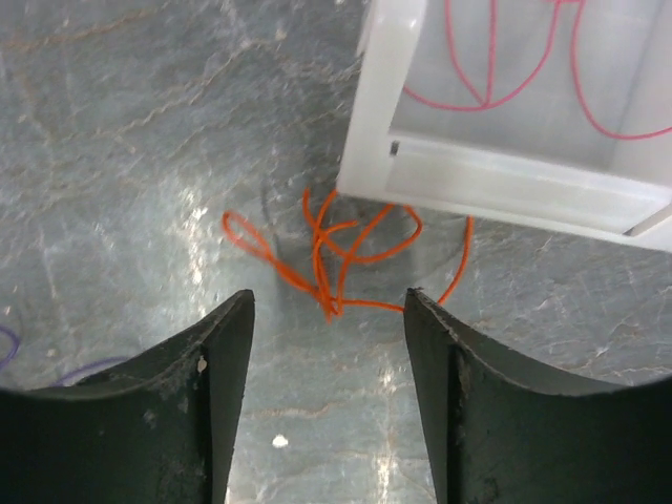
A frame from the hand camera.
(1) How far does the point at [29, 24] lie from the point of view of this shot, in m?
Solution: 0.154
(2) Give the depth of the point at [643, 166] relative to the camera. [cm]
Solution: 14.5
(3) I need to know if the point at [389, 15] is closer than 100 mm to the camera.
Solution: yes
